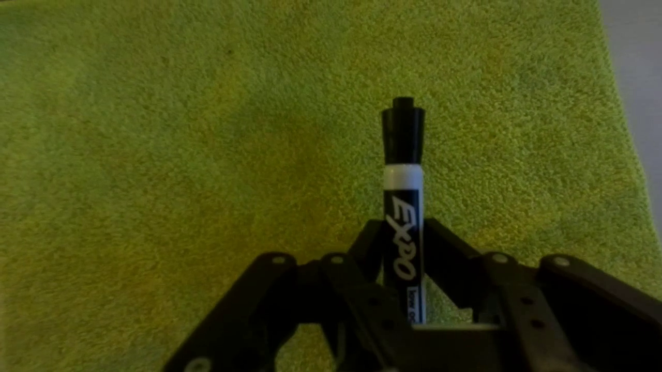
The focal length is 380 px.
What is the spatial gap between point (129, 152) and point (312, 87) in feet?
0.321

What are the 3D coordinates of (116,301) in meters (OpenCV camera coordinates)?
(-0.105, 0.055, 0.184)

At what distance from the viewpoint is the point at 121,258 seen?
186 millimetres

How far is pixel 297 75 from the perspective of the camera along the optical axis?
0.629 feet

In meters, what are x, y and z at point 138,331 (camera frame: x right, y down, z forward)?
(-0.093, 0.069, 0.182)

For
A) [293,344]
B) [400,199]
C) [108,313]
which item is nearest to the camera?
[293,344]

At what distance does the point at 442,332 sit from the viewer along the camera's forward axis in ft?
0.297

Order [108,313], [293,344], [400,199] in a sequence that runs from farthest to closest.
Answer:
[108,313] > [400,199] > [293,344]

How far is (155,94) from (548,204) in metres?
0.201

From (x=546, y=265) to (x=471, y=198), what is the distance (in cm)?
6.7

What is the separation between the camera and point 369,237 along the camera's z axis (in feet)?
0.470

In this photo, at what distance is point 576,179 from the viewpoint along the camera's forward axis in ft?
0.595

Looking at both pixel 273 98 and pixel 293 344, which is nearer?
pixel 293 344

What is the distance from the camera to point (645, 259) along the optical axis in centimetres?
17.7

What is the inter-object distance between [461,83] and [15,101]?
22.8cm

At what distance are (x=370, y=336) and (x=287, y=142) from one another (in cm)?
12.0

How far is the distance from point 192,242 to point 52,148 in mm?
88

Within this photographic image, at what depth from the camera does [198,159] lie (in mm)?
189

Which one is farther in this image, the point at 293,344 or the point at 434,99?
the point at 434,99

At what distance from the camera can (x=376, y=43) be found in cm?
19.2

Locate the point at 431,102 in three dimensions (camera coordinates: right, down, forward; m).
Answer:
(0.049, -0.043, 0.188)

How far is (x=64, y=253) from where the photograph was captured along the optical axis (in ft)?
0.614

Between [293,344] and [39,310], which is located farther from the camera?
[39,310]
